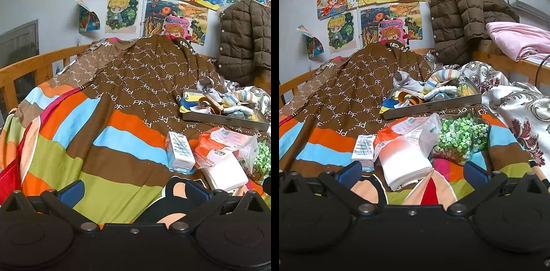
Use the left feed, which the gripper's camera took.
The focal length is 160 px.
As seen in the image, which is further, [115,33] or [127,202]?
[115,33]

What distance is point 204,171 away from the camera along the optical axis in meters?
0.305

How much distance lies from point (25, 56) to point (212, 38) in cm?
189.7

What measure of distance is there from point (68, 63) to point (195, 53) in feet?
2.453

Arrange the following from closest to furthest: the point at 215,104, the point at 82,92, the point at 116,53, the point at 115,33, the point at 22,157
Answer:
the point at 22,157, the point at 82,92, the point at 215,104, the point at 116,53, the point at 115,33

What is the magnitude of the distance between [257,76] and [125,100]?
0.849m

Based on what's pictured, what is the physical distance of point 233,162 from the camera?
0.294 m

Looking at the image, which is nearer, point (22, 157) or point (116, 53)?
point (22, 157)

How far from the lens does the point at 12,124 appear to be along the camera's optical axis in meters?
0.272

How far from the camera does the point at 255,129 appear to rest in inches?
17.97

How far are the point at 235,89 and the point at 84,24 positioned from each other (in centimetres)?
129.7

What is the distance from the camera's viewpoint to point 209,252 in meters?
0.038

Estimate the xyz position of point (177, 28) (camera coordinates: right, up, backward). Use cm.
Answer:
(34.6, 91.0, -105.6)

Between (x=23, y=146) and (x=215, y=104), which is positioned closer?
(x=23, y=146)

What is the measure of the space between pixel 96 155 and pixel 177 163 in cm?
17.4

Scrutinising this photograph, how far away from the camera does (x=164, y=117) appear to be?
19.72 inches

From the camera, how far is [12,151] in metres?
0.230

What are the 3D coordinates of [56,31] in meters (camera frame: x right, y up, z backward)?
(-0.768, 1.024, -1.125)

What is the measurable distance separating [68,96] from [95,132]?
13.8 cm

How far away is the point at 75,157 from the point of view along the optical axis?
0.286 m

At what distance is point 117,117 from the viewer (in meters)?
0.404

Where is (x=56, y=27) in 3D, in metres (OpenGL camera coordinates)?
(-0.763, 1.062, -1.100)

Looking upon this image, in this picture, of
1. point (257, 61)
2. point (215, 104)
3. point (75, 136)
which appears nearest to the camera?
point (75, 136)
